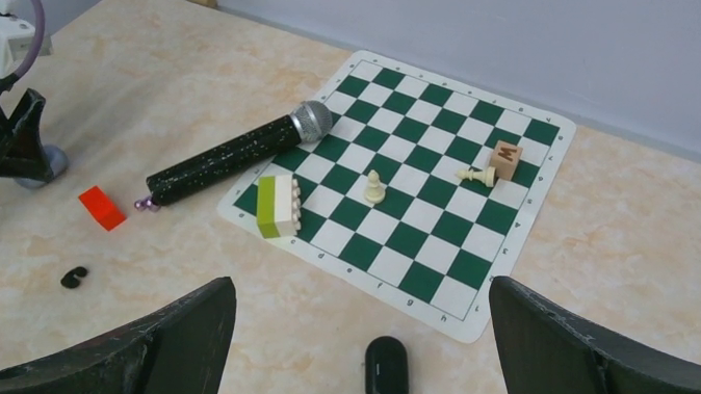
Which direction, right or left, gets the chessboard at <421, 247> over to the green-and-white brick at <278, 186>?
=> left
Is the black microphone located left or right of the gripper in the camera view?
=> left
